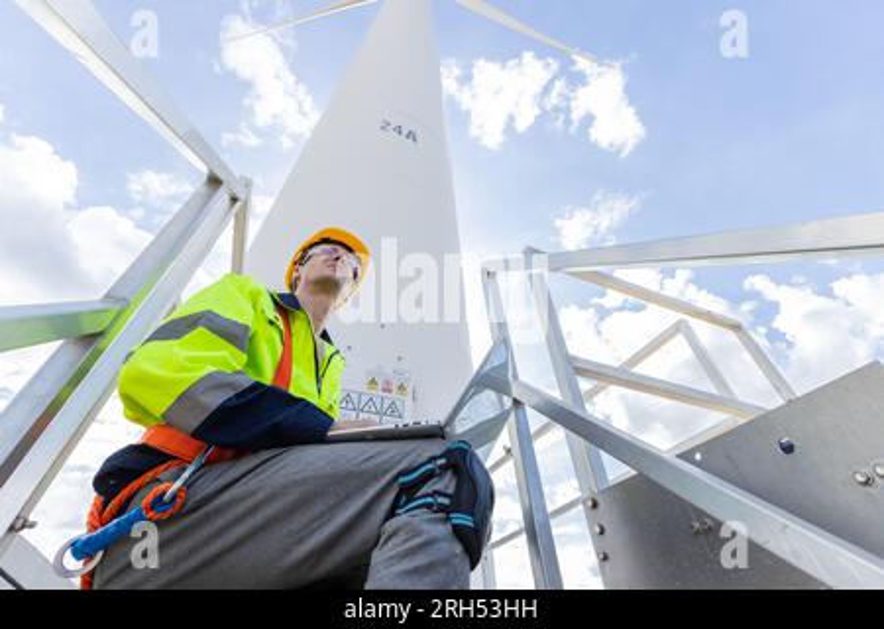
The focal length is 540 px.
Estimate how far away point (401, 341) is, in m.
1.721
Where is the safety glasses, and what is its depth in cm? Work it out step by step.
Position in the image: (334, 252)
Opposite edges: (311, 248), (360, 264)
Apparent span = sqrt((360 - 311)**2 + (264 - 248)**2) = 52 px
Real span ~ 14.1 cm
Depth = focal length * real span / apparent span = 540 * 14.1 / 52 = 146.4 cm
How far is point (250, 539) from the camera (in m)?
0.689
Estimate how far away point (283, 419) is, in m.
0.748
